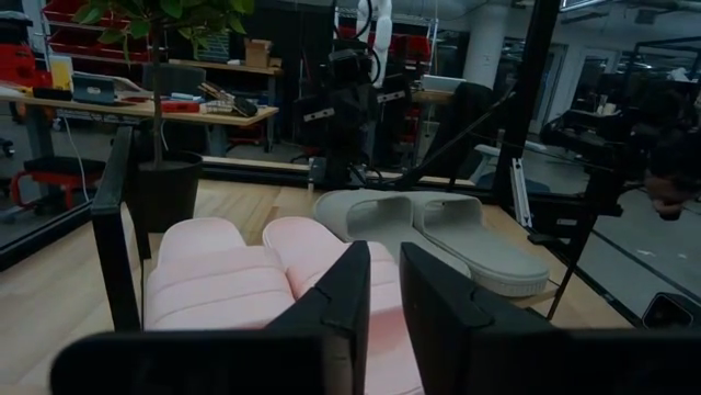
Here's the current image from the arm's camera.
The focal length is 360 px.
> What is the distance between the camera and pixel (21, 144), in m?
It's roughly 3.358 m from the lens.
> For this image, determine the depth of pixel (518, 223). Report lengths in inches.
28.5 in or so.
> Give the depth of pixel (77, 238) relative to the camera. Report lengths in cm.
About 48.6 cm.
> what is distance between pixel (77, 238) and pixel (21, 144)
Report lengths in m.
Estimated: 4.050 m.
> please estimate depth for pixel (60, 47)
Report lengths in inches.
The camera is 178.6 in from pixel (60, 47).
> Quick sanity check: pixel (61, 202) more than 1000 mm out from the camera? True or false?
True
